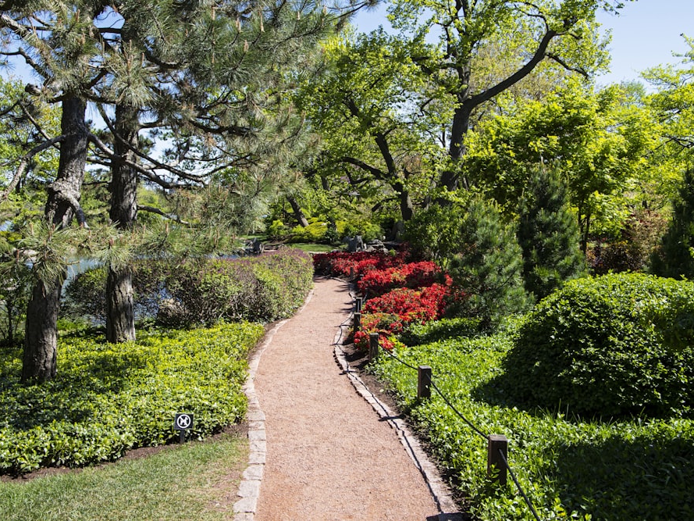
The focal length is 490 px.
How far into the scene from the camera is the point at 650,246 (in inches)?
576

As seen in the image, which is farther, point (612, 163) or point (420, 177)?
point (420, 177)

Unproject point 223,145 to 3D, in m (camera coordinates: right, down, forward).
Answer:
(-2.05, -1.91, 8.28)

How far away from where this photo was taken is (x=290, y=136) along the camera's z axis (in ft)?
24.7

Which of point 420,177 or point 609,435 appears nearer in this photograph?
point 609,435

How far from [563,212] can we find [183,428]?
28.4ft

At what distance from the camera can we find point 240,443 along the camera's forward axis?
573cm

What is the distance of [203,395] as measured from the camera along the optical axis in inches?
245

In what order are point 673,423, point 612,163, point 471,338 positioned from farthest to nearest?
point 612,163
point 471,338
point 673,423

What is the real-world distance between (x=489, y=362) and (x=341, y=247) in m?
22.4

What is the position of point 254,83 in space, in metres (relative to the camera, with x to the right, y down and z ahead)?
(-1.38, -2.64, 7.40)

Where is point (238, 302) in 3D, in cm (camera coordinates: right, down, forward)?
(-247, 96, 1134)

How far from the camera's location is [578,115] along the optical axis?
13083 millimetres

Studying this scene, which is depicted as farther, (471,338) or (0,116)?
(471,338)

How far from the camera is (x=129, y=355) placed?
25.8 feet

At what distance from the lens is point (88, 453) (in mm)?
5089

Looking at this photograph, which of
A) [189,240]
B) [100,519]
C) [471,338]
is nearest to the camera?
[100,519]

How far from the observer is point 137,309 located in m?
10.8

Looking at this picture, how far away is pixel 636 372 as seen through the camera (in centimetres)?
527

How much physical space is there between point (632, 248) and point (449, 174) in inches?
267

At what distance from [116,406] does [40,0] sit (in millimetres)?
4378

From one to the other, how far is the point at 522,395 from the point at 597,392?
33.3 inches

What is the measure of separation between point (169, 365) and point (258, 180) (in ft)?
9.93
